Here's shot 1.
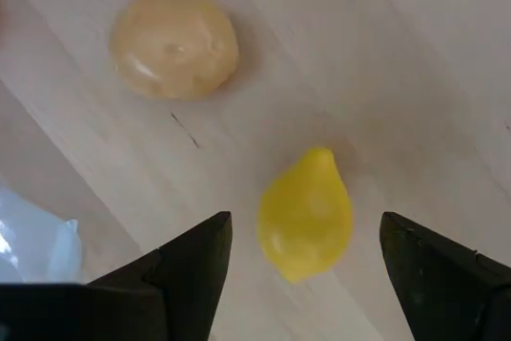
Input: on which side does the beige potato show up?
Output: Left
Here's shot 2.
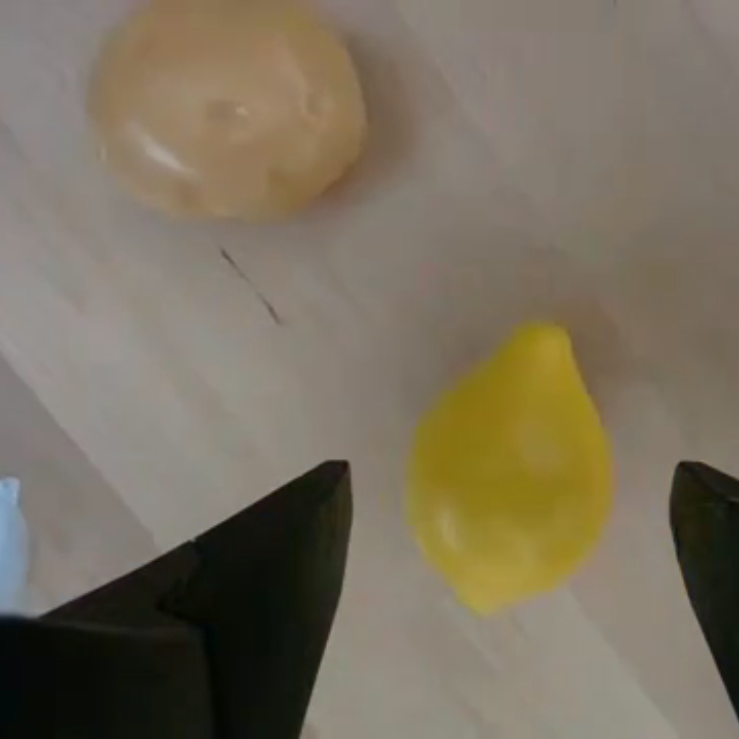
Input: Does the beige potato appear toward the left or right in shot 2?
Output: Left
